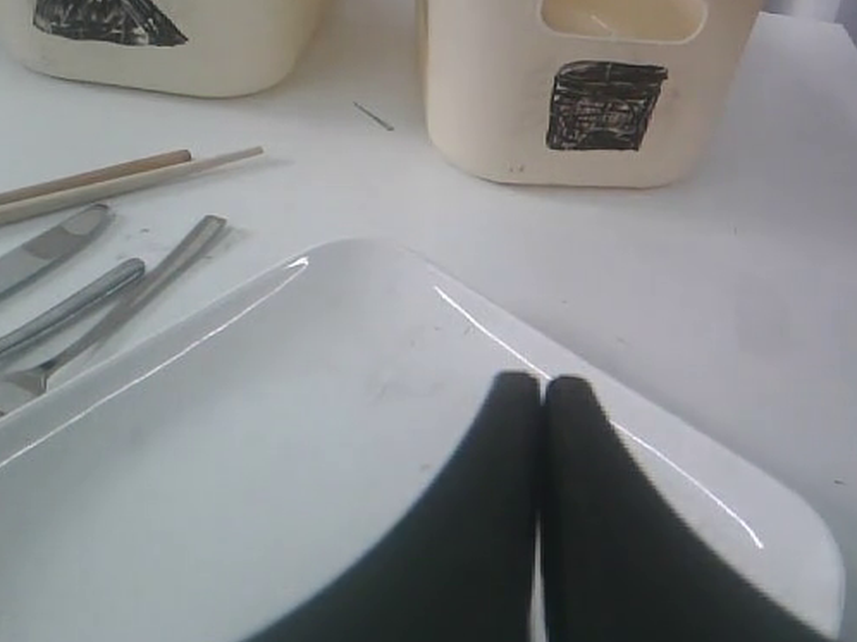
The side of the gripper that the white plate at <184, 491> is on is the left.
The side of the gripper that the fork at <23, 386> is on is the left.
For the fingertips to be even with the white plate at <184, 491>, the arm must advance 4.7 inches.
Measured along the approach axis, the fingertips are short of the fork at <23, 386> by 5.9 inches.
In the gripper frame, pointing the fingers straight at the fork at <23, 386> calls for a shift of 6.8 inches to the left and 3.3 inches down.
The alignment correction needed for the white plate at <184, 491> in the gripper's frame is 4.3 inches to the left and 4.1 inches down.
